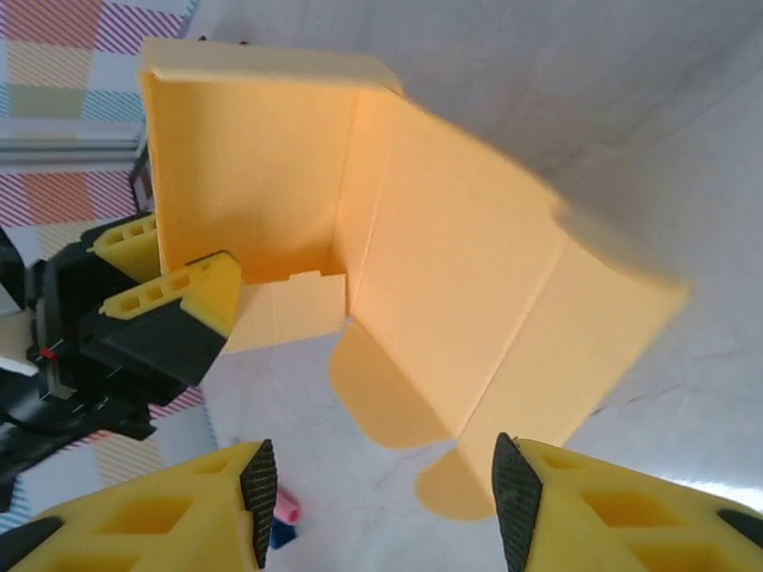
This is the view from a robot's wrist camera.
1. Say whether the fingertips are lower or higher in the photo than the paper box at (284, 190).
lower
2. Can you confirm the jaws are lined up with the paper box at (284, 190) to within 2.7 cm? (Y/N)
N
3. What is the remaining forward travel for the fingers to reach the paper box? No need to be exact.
17 cm
